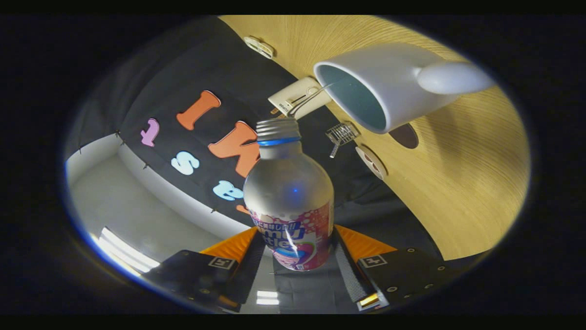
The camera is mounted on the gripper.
Operator: Need depth of the bottle at <289, 204> from the camera.
Robot: The depth is 3.6 inches.
Operator: Looking at this photo, what's the depth of the surface at <301, 213>?
Robot: The depth is 3.7 inches.
Operator: How far is the surface at <234, 258> located from the bottle at <289, 204>?
Robot: It comes to 2.2 inches.
Operator: The surface at <277, 199> — depth?
Robot: Its depth is about 3.6 inches.
Operator: what depth is the surface at <272, 187> at
Robot: About 3.7 inches.
Operator: depth of the surface at <302, 163>
Robot: I'd estimate 4.0 inches.
